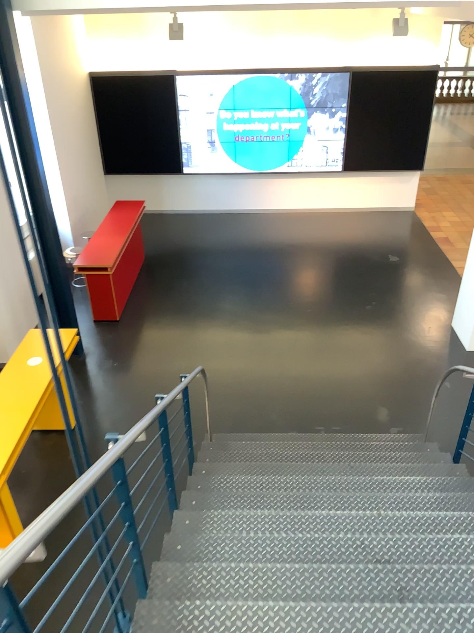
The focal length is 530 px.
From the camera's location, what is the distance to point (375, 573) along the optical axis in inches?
98.3

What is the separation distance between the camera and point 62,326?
1610mm

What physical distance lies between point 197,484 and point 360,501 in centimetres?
113

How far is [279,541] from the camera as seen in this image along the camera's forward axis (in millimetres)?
2840

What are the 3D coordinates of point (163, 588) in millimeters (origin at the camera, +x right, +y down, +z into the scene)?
(-324, 1234, 2332)

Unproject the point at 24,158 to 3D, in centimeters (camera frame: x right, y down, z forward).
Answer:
(-56, -40, 140)

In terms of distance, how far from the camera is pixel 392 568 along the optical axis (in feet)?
8.35

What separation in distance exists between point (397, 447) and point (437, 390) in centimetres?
61

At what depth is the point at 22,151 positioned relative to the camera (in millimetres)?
1390

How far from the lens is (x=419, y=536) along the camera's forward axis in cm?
289

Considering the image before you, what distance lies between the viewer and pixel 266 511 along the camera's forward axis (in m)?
3.25

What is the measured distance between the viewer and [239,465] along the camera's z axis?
419 centimetres

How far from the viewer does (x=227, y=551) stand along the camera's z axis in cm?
272

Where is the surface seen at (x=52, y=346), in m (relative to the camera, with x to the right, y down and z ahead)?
(-0.57, 0.11, 1.63)
